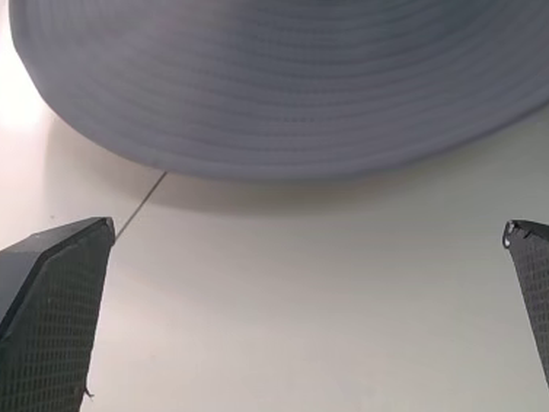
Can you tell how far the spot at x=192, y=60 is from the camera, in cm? Maybe 27.4 centimetres.
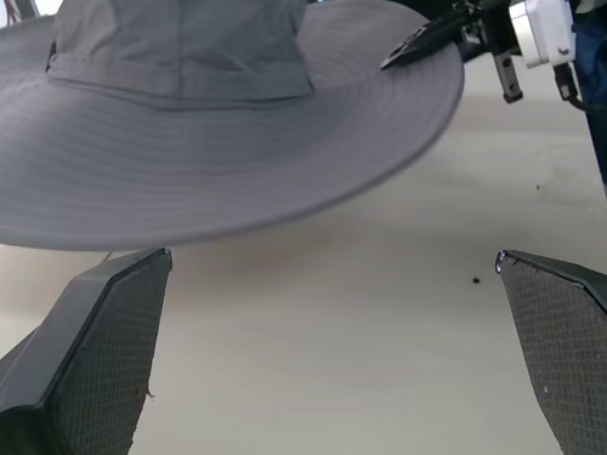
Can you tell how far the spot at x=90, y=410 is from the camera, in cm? Maybe 6.4 centimetres.
